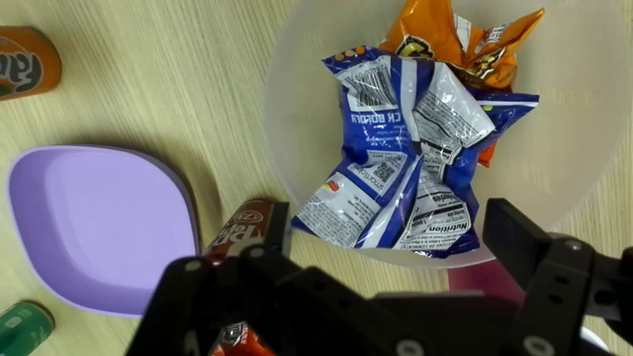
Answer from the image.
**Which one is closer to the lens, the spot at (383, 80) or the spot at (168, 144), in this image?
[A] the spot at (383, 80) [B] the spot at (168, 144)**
A

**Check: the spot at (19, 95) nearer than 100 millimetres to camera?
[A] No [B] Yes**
A

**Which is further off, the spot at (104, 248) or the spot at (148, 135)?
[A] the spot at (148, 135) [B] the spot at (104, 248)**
B

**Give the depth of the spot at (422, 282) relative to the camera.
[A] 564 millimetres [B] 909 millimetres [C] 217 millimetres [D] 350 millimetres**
D

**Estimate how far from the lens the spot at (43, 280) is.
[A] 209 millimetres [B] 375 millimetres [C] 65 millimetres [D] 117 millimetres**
B

